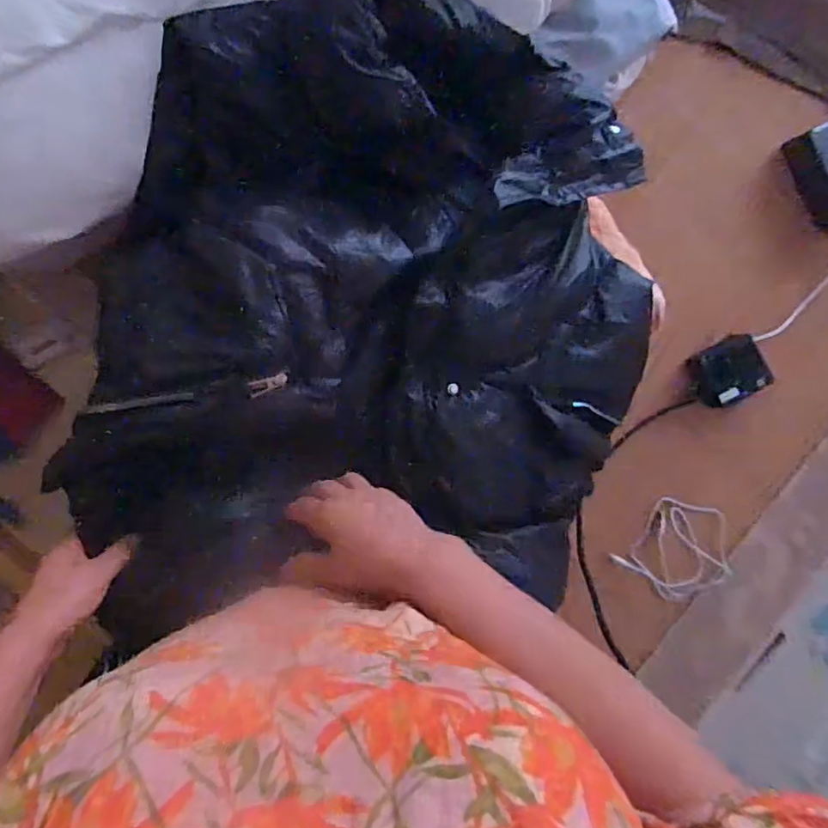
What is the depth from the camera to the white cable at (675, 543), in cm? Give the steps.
Opposite edges: (720, 511), (651, 588)
True size parallel to the image plane ~ 13.4 cm
Size in pixels = sqrt((720 - 651)**2 + (588 - 511)**2) = 103 px
Focal length ~ 600 px
Distance = focal length * true size / size in pixels = 600 * 13.4 / 103 = 78.1 cm
